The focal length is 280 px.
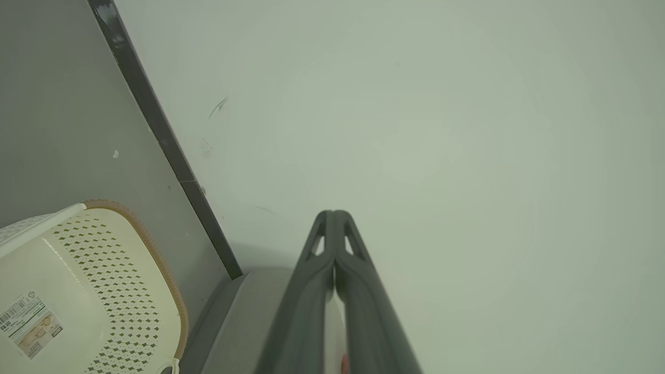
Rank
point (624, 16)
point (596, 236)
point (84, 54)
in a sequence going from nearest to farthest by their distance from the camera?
point (624, 16), point (84, 54), point (596, 236)

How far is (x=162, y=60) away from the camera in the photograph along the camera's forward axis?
1.714ft

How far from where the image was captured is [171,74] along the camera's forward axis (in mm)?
535

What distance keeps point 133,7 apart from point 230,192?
39.8 centimetres

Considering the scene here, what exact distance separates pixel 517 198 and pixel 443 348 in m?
0.595

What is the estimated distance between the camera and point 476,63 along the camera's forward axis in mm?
444

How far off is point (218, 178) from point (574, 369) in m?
1.219

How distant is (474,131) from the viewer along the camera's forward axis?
19.92 inches

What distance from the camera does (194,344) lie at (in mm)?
611

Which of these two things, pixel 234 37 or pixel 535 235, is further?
pixel 535 235

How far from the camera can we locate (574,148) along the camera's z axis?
48.9cm

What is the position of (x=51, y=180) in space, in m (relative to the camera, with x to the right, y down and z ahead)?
(-0.421, -0.010, 0.412)

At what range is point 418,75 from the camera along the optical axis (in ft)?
1.548

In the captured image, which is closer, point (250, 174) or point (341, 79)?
point (341, 79)

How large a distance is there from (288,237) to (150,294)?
1.094ft

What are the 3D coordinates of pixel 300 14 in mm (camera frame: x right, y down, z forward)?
(-51, -281, 450)

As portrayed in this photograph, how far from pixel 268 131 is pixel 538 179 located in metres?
0.538

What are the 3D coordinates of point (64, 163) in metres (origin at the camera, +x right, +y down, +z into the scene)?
(-0.417, -0.036, 0.432)

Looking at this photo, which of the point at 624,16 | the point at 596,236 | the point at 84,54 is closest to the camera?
the point at 624,16

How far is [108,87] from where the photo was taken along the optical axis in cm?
50.9

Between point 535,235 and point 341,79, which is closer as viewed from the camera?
point 341,79

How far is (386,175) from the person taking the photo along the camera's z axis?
0.589m

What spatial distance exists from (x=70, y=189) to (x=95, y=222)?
0.360 feet
